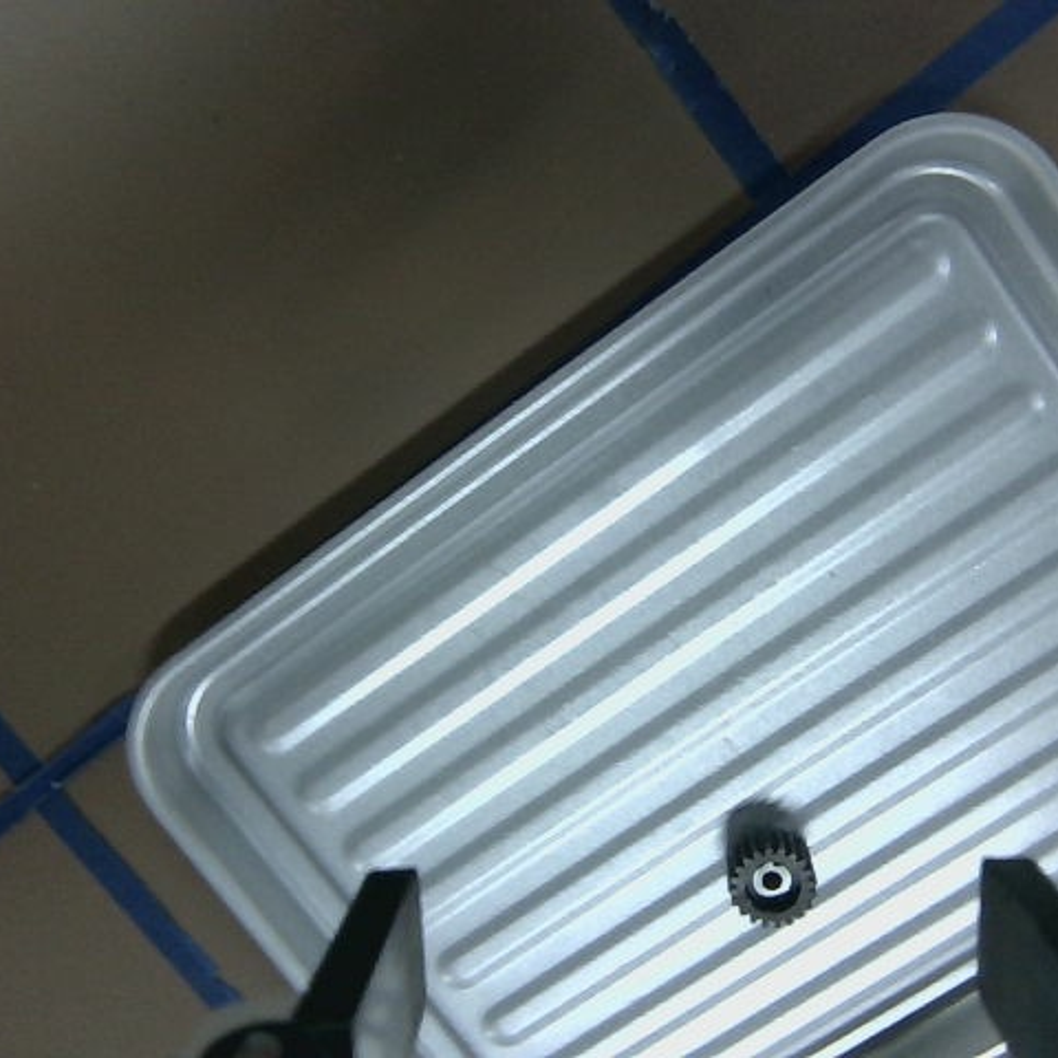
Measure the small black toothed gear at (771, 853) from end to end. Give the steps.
True size ≈ 3.1 cm
Edge pixels: (771, 805), (771, 924)
Size in the image = 924 − 805 = 119 px
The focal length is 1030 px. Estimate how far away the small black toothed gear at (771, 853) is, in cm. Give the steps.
Depth = focal length × true size ÷ size in the image = 1030 × 3.1 ÷ 119 = 26.8 cm
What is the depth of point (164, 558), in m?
0.258
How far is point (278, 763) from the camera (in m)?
0.264
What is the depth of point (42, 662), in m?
0.265
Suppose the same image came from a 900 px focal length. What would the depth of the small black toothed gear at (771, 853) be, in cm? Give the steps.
Depth = focal length × true size ÷ size in the image = 900 × 3.1 ÷ 119 = 23.4 cm
